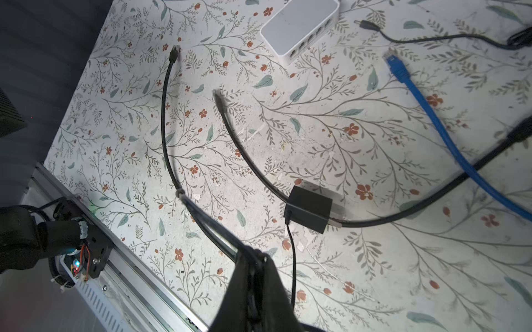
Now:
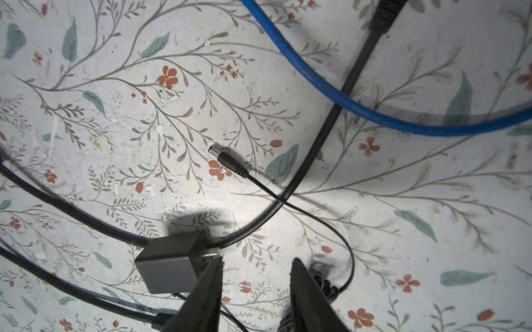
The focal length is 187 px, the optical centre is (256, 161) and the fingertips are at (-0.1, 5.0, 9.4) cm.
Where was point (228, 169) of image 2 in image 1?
[371, 194]
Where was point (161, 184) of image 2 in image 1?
[315, 185]
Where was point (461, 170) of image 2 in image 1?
out of view
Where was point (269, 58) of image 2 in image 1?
[426, 142]
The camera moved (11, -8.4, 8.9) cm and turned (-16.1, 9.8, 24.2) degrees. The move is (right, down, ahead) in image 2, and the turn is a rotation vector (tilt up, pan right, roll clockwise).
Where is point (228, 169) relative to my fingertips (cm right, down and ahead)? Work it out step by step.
Match in image 1: (371, 194)
Lens distortion: small
Without the rotation = (371, 194) rotated by (16.1, -9.8, -24.2) degrees = (326, 101)
Disparity in x = 326 − 228 = 98 px
Pixels from centre = 326 − 256 = 70 px
Depth = (focal length × move right − pixels from centre × move ahead) ÷ disparity = (187 × 11 − 70 × 8.9) ÷ 98 = (2057 − 623) ÷ 98 = 1434 ÷ 98 = 14.6 cm
Right of the camera = (x − centre x) × depth ÷ focal length = (228 − 256) × 14.6 ÷ 187 = -2.2 cm
Down from the camera = (y − centre y) × depth ÷ focal length = (169 − 161) × 14.6 ÷ 187 = 0.6 cm
Offset = (right, down, depth) − fingertips = (-2.2, 0.6, 14.6) − (-0.1, 5.0, 9.4) = (-2.1, -4.4, 5.2) cm
Between the fingers? no
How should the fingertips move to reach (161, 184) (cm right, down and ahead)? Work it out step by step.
Match in image 1: (315, 185)
Lens distortion: small
Without the rotation = (315, 185) rotated by (16.1, -9.8, -24.2) degrees = (276, 114)
Disparity in x = 276 − 161 = 115 px
Pixels from centre = 276 − 256 = 20 px
Depth = (focal length × move right − pixels from centre × move ahead) ÷ disparity = (187 × 11 − 20 × 8.9) ÷ 115 = (2057 − 178) ÷ 115 = 1879 ÷ 115 = 16.3 cm
Right of the camera = (x − centre x) × depth ÷ focal length = (161 − 256) × 16.3 ÷ 187 = -8.3 cm
Down from the camera = (y − centre y) × depth ÷ focal length = (184 − 161) × 16.3 ÷ 187 = 2.0 cm
Offset = (right, down, depth) − fingertips = (-8.3, 2.0, 16.3) − (-0.1, 5.0, 9.4) = (-8.2, -3.0, 6.9) cm
Between the fingers? no
